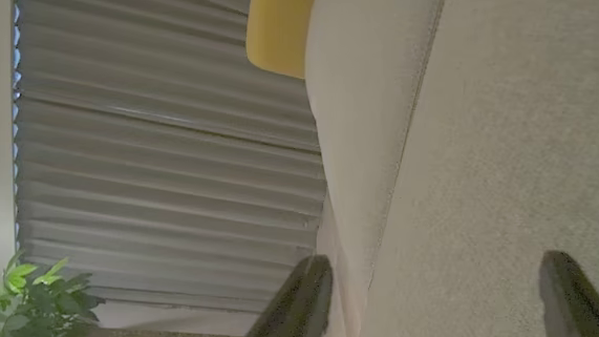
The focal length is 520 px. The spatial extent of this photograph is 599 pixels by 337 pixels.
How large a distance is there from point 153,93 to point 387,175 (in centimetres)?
346.1

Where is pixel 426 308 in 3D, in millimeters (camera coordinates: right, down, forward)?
(66, 75, 266)

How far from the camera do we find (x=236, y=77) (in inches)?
151.06

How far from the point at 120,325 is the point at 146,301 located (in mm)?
492

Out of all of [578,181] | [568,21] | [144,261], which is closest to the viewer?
[578,181]

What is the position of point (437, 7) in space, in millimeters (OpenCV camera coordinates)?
(147, -173, 557)

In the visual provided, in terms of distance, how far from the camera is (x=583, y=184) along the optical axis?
0.154 metres

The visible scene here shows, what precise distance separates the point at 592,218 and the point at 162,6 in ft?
12.548

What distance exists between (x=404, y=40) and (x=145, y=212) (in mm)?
3763

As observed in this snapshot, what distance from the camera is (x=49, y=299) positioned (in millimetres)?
3363

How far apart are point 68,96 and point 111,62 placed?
0.366 meters

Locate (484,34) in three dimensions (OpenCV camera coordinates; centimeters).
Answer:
(9.4, -7.1, 26.3)

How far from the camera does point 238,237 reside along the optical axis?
13.736 feet

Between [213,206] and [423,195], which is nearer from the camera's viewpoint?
[423,195]

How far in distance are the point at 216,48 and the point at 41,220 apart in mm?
1763

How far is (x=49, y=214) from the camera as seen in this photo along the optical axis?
4136mm

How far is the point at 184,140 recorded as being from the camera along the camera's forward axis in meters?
3.971

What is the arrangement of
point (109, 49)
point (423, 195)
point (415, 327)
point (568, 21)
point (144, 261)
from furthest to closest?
point (144, 261) > point (109, 49) > point (423, 195) > point (415, 327) > point (568, 21)

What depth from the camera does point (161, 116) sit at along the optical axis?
3.921 m

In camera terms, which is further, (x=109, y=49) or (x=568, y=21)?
(x=109, y=49)

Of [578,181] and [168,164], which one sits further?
[168,164]

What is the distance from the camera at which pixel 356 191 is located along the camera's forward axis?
703mm

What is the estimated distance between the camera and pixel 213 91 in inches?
152.32
